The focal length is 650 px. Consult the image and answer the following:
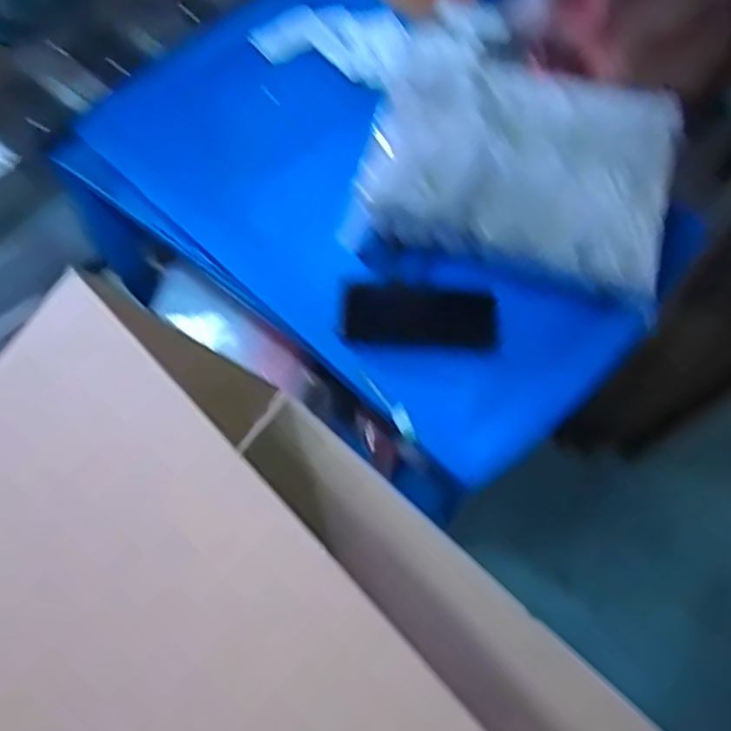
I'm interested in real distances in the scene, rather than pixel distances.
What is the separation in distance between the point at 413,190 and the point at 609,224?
0.201 m

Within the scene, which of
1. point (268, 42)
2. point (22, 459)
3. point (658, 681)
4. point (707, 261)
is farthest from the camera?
point (658, 681)

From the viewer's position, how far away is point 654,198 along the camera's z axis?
0.654m

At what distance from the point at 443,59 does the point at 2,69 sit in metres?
0.626

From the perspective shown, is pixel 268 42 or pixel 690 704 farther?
pixel 690 704

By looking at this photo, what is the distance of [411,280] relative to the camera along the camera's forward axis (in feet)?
2.327

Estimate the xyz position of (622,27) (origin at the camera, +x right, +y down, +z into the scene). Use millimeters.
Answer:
(325, -427, 818)

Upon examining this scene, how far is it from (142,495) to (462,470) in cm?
31.6

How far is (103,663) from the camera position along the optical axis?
17.73 inches

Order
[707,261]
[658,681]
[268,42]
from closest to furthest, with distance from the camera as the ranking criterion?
1. [707,261]
2. [268,42]
3. [658,681]

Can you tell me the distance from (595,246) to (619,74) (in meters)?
0.346

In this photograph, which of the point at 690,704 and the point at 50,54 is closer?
the point at 50,54

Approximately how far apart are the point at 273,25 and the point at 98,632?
2.509ft

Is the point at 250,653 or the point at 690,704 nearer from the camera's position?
the point at 250,653

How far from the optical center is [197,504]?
490mm

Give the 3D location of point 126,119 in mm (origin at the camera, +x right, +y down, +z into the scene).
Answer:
(-289, -298, 785)

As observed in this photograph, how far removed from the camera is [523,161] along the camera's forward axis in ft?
2.209

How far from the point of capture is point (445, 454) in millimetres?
660

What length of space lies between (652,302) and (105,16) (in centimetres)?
91.5

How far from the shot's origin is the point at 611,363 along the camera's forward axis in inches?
26.01

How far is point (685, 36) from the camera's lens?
2.594 feet

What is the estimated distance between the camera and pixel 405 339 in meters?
0.692

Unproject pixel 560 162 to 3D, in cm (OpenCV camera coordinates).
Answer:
(20.2, -21.0, 67.1)
